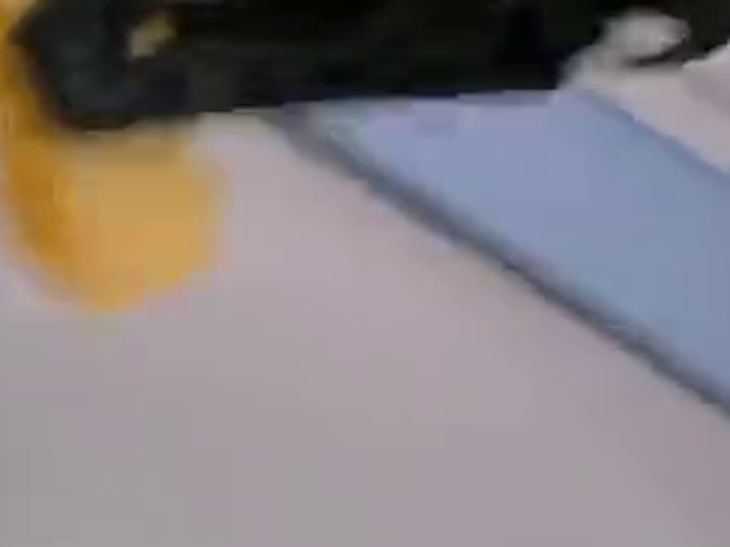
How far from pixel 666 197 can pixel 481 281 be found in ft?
0.71

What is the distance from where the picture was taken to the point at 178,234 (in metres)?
0.15

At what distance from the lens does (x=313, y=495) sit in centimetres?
41.0

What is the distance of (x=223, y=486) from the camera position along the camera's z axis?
395 millimetres

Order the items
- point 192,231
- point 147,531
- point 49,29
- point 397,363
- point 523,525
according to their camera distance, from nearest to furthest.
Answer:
point 49,29
point 192,231
point 147,531
point 523,525
point 397,363

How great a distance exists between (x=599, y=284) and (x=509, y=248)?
54mm

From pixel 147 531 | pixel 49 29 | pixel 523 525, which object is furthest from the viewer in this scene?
pixel 523 525

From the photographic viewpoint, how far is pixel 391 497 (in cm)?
42.6

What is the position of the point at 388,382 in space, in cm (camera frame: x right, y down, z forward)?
(1.0, 4.5, 47.6)

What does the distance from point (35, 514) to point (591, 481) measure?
240mm

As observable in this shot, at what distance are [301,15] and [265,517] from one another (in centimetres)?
24.6

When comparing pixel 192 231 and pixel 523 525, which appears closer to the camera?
pixel 192 231

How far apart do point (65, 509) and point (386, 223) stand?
0.26 meters

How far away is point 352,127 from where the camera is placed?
615 millimetres

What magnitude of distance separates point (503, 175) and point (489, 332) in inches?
5.66

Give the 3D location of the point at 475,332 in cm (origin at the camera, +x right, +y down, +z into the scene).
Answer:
(5.4, 2.7, 53.3)

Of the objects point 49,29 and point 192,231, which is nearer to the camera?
point 49,29

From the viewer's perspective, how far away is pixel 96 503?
36.6 centimetres

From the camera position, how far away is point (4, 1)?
5.26 inches

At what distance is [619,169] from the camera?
2.386ft

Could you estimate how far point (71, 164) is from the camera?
0.451 feet

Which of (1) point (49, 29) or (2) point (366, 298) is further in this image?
(2) point (366, 298)

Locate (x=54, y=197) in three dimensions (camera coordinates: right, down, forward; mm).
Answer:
(-39, -10, 137)
